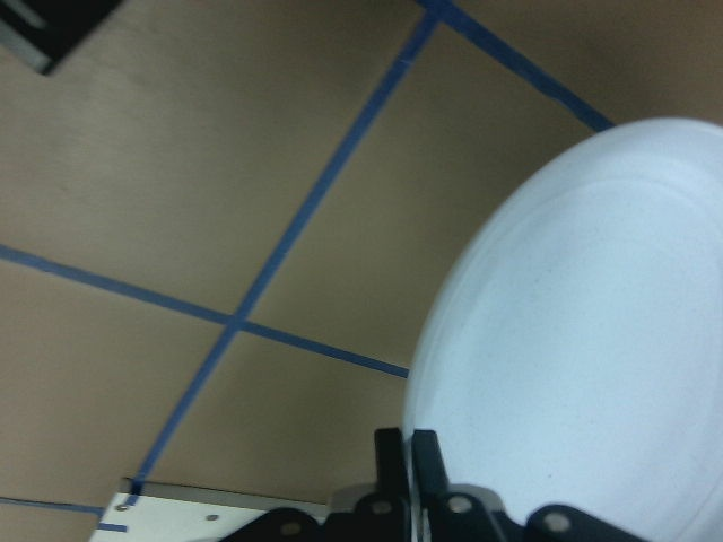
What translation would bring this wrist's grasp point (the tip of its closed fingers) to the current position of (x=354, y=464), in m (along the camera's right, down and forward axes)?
(-0.022, 0.127, 0.345)

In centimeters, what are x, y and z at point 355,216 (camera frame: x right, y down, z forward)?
(-0.6, -3.7, 34.3)

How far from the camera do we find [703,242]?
0.702 feet

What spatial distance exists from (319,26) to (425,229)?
0.148 metres

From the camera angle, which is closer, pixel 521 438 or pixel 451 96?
pixel 521 438

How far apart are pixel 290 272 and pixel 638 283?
21.9 centimetres

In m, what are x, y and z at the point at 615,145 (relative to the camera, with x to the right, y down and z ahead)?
(0.100, -0.051, 0.209)

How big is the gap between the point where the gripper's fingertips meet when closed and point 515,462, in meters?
0.072

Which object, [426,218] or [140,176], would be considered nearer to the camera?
[140,176]

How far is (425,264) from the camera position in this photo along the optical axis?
380mm

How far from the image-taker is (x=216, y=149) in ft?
0.978

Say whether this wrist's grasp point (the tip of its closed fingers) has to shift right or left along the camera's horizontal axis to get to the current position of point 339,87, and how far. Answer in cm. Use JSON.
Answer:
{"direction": "left", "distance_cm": 2.6}

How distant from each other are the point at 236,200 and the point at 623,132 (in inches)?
8.34

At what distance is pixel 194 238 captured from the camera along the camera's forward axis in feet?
1.077

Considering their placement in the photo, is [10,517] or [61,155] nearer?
[61,155]

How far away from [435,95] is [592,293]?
0.157m

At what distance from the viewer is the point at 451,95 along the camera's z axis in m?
0.308

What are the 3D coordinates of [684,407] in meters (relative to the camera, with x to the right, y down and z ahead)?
(0.143, 0.060, 0.233)

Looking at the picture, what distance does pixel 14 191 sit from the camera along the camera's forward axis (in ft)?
0.947

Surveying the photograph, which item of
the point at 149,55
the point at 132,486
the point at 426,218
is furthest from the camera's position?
the point at 132,486

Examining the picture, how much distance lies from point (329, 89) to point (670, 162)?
174mm

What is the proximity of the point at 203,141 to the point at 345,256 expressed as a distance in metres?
0.120

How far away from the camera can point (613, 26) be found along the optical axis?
0.998 feet

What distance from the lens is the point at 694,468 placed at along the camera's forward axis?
0.227m

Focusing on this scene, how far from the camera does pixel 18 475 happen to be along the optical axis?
0.421 m

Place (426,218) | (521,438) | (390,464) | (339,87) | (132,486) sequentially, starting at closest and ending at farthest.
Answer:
1. (390,464)
2. (521,438)
3. (339,87)
4. (426,218)
5. (132,486)

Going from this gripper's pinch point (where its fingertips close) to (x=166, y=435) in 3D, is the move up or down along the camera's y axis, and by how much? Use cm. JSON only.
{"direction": "down", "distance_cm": 7.5}
